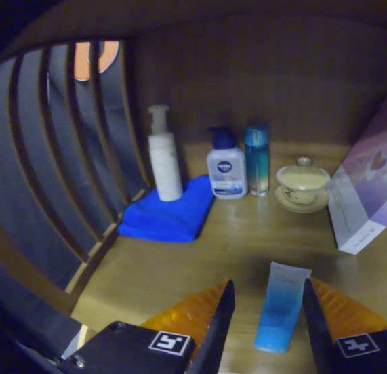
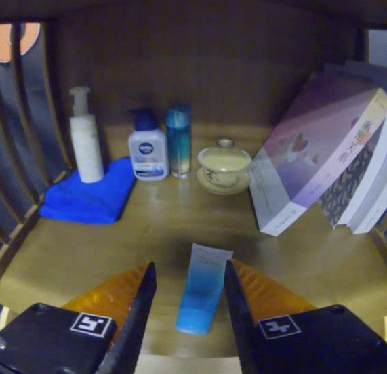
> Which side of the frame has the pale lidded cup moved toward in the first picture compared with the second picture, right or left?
right
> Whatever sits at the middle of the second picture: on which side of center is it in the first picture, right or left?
right
